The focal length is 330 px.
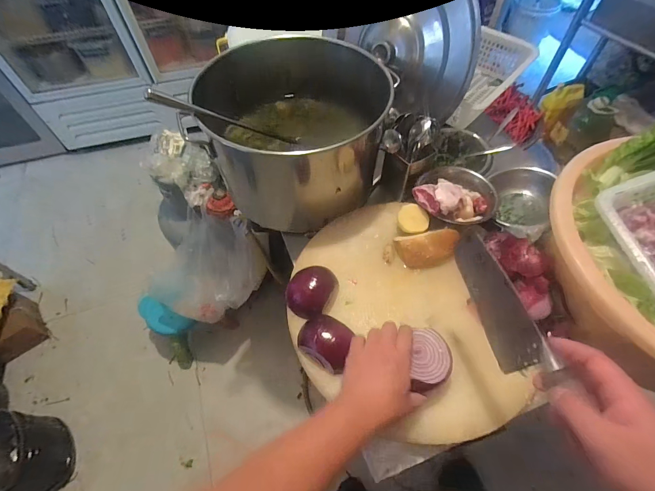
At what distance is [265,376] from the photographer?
1.29 m

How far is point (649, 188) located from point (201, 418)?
136.6 centimetres

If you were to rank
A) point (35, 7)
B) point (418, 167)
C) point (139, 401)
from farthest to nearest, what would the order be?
point (35, 7) > point (139, 401) > point (418, 167)

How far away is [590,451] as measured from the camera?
0.26m

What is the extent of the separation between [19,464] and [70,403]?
11.66 inches

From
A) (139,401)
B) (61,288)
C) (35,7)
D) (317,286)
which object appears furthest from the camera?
(35,7)

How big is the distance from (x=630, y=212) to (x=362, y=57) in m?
0.49

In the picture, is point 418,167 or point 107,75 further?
point 107,75

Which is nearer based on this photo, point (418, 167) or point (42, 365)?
point (418, 167)

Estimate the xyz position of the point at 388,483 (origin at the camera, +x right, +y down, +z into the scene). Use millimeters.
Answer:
(189, 742, 1032)

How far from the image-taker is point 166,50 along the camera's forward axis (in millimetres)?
1758

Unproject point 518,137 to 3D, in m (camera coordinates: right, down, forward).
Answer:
(0.643, -0.365, 1.118)

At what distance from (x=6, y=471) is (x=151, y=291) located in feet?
1.95

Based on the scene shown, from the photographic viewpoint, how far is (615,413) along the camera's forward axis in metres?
0.26

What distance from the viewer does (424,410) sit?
0.45 metres

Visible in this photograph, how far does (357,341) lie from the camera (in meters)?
0.43

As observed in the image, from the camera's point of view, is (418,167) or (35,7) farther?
(35,7)

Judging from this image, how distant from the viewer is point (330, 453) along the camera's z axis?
316 millimetres

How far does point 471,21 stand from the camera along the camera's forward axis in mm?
525

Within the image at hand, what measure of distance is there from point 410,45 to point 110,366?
145.3cm

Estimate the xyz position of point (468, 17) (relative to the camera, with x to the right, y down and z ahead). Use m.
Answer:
(0.223, -0.361, 0.525)

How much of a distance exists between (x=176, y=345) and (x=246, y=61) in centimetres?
99.7

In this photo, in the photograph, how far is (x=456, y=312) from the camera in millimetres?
526
